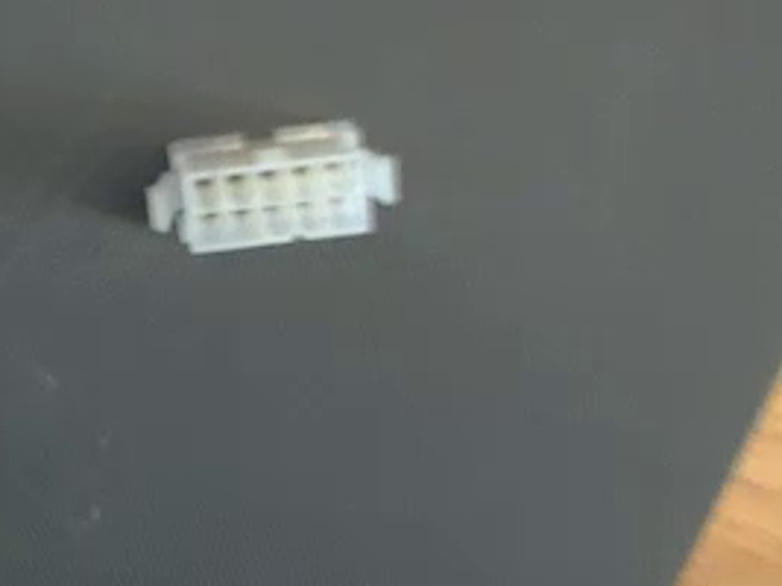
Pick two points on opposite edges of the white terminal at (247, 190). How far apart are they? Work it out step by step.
True span ≈ 3.2 cm
Edges: (148, 202), (398, 172)
Apparent span = sqrt((398 - 148)^2 + (202 - 172)^2) = 252 px
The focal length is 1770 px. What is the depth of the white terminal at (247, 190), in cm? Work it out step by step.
Distance = focal length * true span / apparent span = 1770 * 3.2 / 252 = 22.5 cm
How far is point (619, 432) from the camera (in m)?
0.25
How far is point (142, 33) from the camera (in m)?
0.23
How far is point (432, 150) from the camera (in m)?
0.24
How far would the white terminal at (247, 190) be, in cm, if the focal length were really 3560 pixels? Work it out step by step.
Distance = focal length * true span / apparent span = 3560 * 3.2 / 252 = 45.2 cm
